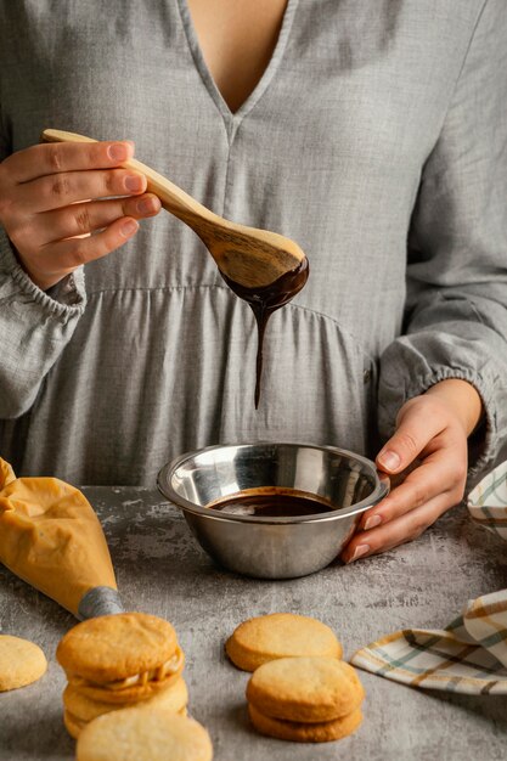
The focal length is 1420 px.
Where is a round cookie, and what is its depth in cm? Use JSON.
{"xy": [100, 708], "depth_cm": 74.4}
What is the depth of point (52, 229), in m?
0.962
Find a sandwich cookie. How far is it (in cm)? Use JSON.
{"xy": [120, 657], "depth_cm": 74.4}
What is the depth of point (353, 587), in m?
0.902
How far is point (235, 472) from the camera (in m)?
0.995
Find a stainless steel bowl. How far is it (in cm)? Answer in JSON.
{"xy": [274, 533], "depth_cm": 87.8}
